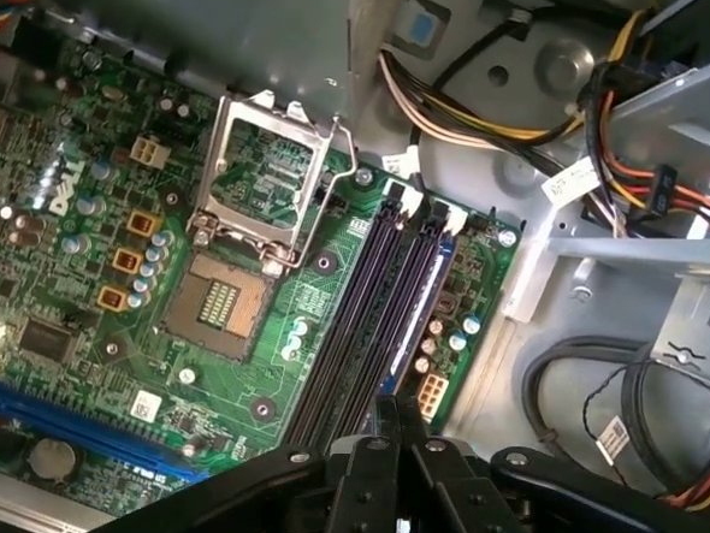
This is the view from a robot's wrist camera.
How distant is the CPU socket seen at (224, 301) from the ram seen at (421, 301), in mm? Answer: 90 mm
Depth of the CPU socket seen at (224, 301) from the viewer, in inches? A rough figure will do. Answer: 9 in
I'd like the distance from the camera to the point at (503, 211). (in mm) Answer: 228 mm
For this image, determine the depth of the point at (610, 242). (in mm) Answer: 168 mm
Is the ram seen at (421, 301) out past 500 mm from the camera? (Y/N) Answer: N
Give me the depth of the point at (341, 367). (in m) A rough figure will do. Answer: 0.22 m
